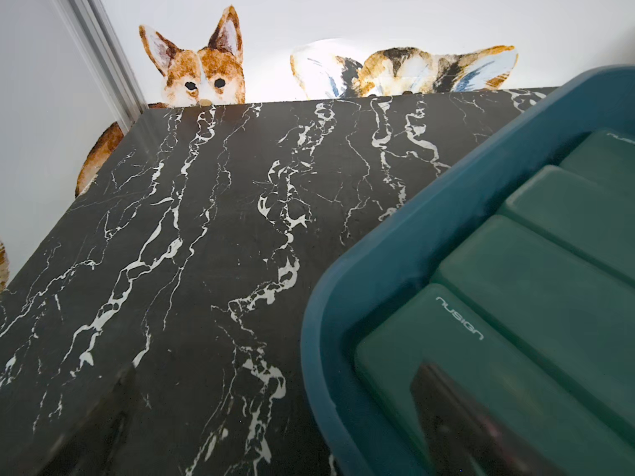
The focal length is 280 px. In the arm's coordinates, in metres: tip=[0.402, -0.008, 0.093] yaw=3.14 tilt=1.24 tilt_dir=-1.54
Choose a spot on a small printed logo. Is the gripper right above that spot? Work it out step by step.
Small printed logo: at (457, 315)
Spot straight below the gripper: (295, 428)
Error right in the picture ≈ 0.093 m
Error up in the picture ≈ 0.041 m
Picture right, in the arm's axes = (cos(yaw), sin(yaw)) = (cos(3.14), sin(3.14)) = (-1.000, 0.002)
Picture up, in the arm's axes = (-sin(yaw), cos(yaw)) = (-0.002, -1.000)
Move = error right · picture right + error up · picture up = 0.093 · (-1.000, 0.002) + 0.041 · (-0.002, -1.000) = (-0.093, -0.041) m
Goal = tip + move = (0.402, -0.008) + (-0.093, -0.041) = (0.309, -0.049) m
Length of the move = √((-0.093)² + (-0.041)²) = 0.102 m
Lined up (within 0.02 m)? 0.102 ≥ 0.02, so no
